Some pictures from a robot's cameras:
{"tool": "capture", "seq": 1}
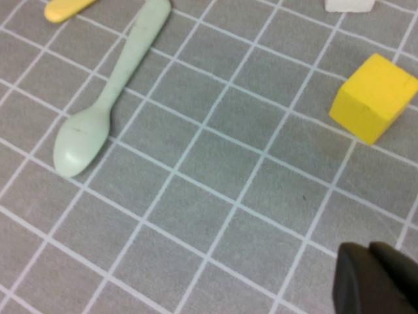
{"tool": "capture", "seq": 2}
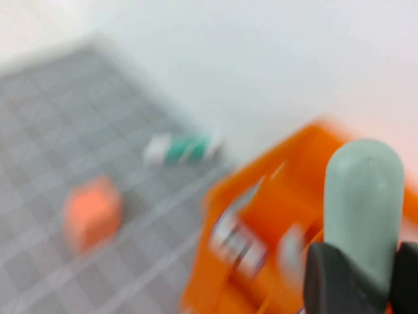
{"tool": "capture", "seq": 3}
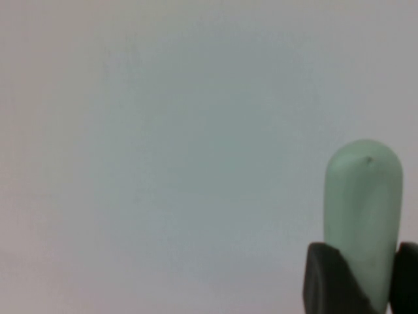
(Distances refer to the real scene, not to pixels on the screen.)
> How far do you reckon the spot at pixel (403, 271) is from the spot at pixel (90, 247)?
38.2 centimetres
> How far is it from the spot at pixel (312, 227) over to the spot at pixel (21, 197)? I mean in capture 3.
38.9 centimetres
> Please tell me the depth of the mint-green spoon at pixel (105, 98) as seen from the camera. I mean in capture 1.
28.9 centimetres
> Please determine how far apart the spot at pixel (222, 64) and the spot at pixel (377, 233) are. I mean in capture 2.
33.1 centimetres
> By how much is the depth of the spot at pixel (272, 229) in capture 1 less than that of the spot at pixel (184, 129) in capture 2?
22.4 centimetres
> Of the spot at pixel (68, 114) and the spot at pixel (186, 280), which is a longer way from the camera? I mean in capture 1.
The spot at pixel (68, 114)
